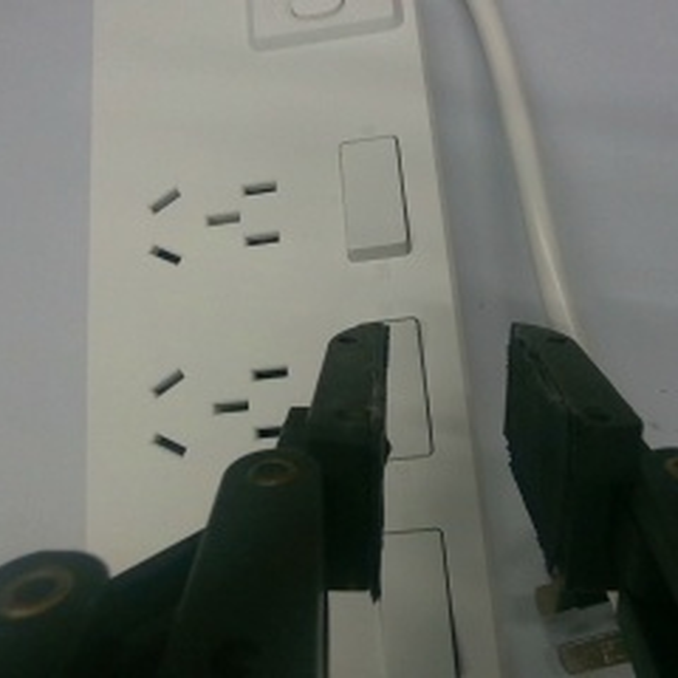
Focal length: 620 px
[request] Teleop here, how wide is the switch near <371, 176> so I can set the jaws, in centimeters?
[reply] 1.3 cm.
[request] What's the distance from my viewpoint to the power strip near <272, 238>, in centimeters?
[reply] 14.1 cm.
